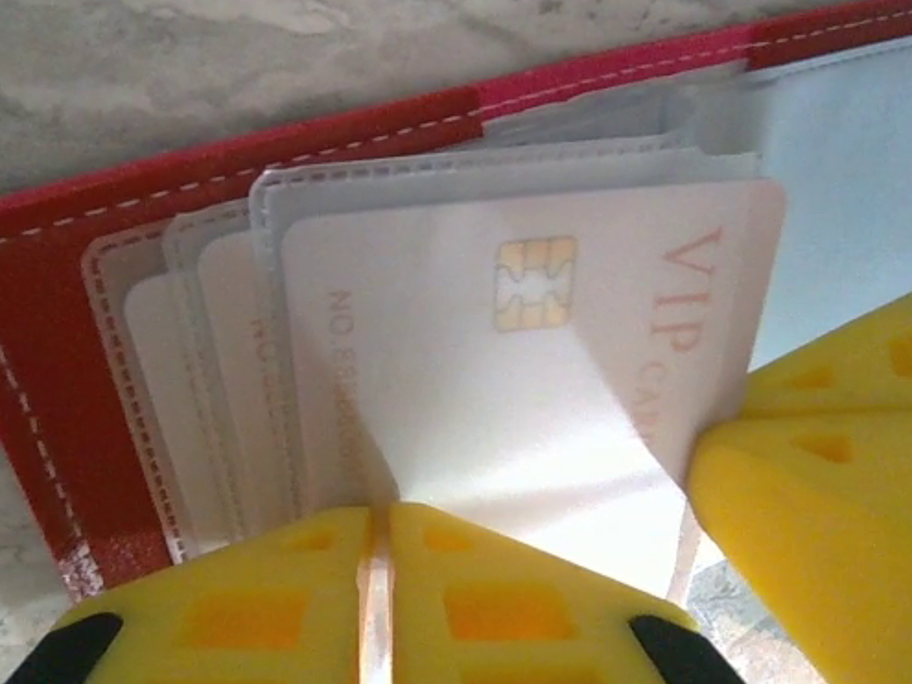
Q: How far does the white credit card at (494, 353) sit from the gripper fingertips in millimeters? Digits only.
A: 31
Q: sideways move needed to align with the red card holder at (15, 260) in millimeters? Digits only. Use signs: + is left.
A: +36
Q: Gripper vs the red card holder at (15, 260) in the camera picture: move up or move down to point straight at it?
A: up
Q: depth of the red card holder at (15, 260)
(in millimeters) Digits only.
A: 71
